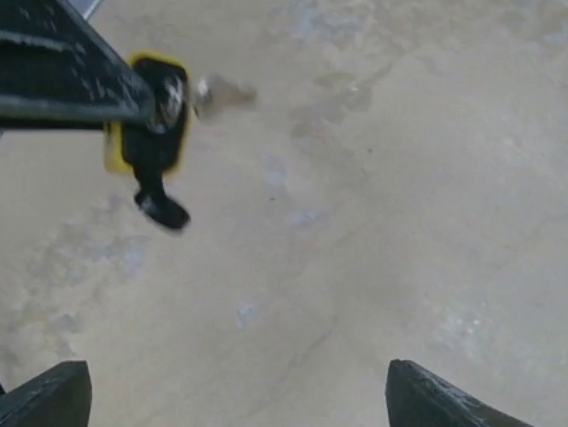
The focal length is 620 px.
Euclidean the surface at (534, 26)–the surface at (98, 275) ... 0.329 m
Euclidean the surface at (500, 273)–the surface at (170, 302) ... 0.210 m
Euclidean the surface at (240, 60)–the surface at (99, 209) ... 0.156 m
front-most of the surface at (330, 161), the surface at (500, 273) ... the surface at (500, 273)
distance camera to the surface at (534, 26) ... 0.365 m
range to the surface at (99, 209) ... 0.476 m
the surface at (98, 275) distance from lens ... 0.451 m
